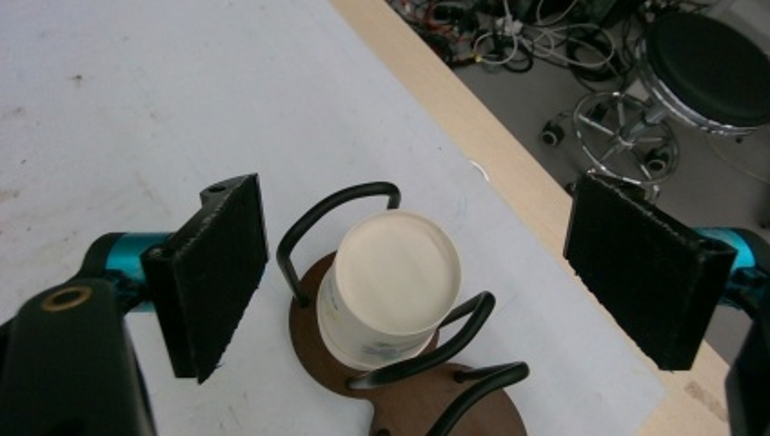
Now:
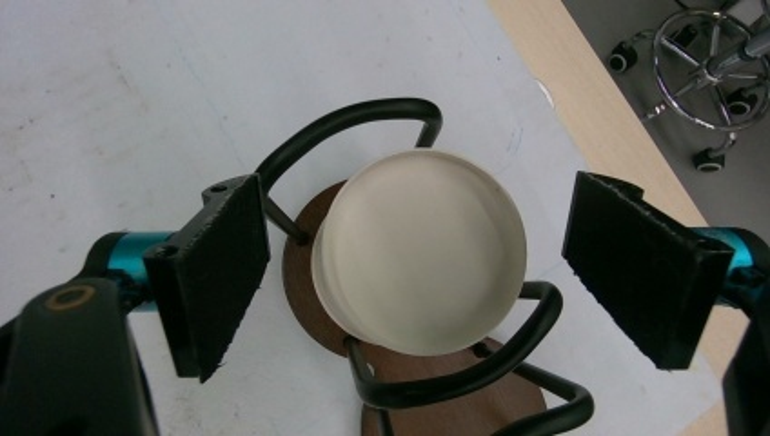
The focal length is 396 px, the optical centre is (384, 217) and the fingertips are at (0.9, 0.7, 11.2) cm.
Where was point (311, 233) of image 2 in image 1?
[310, 296]
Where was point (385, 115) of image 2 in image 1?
[360, 194]
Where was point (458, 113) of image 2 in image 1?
[415, 192]
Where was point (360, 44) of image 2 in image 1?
[333, 148]
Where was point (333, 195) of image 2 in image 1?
[326, 262]
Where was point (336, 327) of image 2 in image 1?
[340, 371]
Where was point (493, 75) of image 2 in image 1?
[437, 161]
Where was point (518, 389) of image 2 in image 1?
[500, 416]
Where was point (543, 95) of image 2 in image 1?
[480, 172]
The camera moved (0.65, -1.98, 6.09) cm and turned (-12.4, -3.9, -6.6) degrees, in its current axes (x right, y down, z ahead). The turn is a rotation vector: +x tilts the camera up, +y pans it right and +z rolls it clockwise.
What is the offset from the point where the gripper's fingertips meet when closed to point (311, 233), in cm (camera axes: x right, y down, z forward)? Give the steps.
In image 1: (310, 296)
Lens distortion: small
Corrected for the turn = (310, 296) rotated by (12.4, 3.9, 6.6) degrees = (335, 202)
Disparity in y = 202 - 233 = -31 px
Pixels from centre = 202 - 217 = -15 px
Depth = (focal length · move down - pixels from centre · move ahead) / disparity = (396 · (-1.98) - (-15) · 6.09) / (-31) = (-784.08 - (-91.35)) / (-31) = -692.73 / (-31) = 22.3 cm
Right of the camera = (x - centre x) · depth / focal length = (311 - 384) · 22.3 / 396 = -4.1 cm
Down from the camera = (y - centre y) · depth / focal length = (233 - 217) · 22.3 / 396 = 0.9 cm
From the fingertips = (right, down, depth) - fingertips = (-4.1, 0.9, 22.3) - (0.9, 0.7, 11.2) = (-5.0, 0.2, 11.1) cm
Between the fingers? no
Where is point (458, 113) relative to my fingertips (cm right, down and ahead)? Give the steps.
In image 1: (415, 192)
Lens distortion: small
Corrected for the turn = (415, 192) rotated by (12.4, 3.9, 6.6) degrees = (452, 109)
Disparity in x = 452 - 458 = -6 px, too small to triangulate
Depth ≈ 26.2 cm
Right of the camera = (x - centre x) · depth / focal length = (458 - 384) · 26.2 / 396 = 4.9 cm
Down from the camera = (y - centre y) · depth / focal length = (113 - 217) · 26.2 / 396 = -6.9 cm
From the fingertips = (right, down, depth) - fingertips = (4.9, -6.9, 26.2) - (0.9, 0.7, 11.2) = (4.0, -7.6, 15.0) cm
Between the fingers? no
